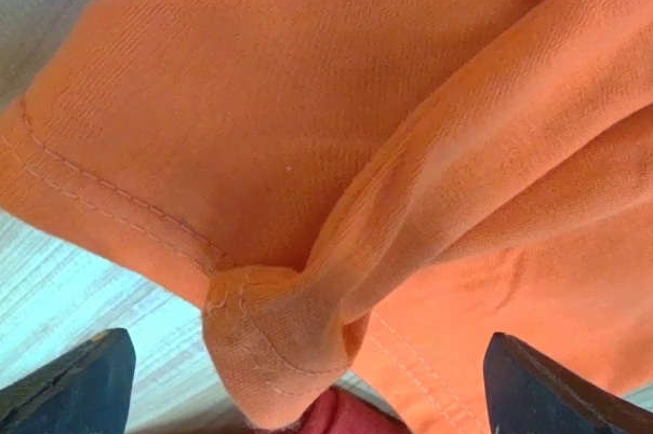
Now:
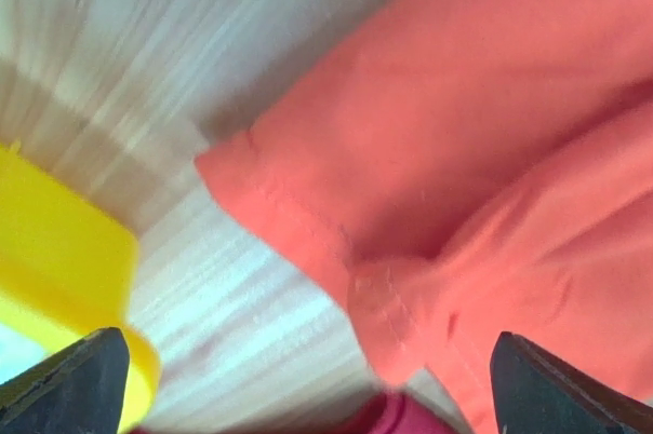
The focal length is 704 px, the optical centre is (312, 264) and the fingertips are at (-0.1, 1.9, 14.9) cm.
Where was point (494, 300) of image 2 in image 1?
[418, 292]
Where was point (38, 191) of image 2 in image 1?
out of view
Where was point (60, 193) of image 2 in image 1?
out of view
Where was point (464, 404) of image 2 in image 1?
[403, 409]
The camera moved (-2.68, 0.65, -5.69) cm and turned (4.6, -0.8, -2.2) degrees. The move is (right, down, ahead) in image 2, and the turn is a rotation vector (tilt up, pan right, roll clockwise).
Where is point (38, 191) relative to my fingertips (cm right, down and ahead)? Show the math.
In image 1: out of view, so can't triangulate
Depth by eye ≈ 19.8 cm
Right of the camera = (x − centre x) × depth / focal length = (38 − 312) × 19.8 / 704 = -7.7 cm
Down from the camera = (y − centre y) × depth / focal length = (191 − 264) × 19.8 / 704 = -2.1 cm
From the fingertips = (right, down, depth) − fingertips = (-7.7, -2.1, 19.8) − (-0.1, 1.9, 14.9) = (-7.6, -4.0, 4.9) cm
Between the fingers? no
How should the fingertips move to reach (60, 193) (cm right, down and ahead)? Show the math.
In image 1: out of view, so can't triangulate
Depth by eye ≈ 20.4 cm
Right of the camera = (x − centre x) × depth / focal length = (60 − 312) × 20.4 / 704 = -7.3 cm
Down from the camera = (y − centre y) × depth / focal length = (193 − 264) × 20.4 / 704 = -2.1 cm
From the fingertips = (right, down, depth) − fingertips = (-7.3, -2.1, 20.4) − (-0.1, 1.9, 14.9) = (-7.2, -4.0, 5.5) cm
Between the fingers? no
